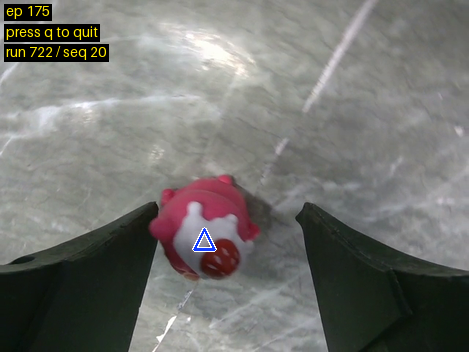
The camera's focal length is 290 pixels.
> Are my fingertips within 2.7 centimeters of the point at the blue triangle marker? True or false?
false
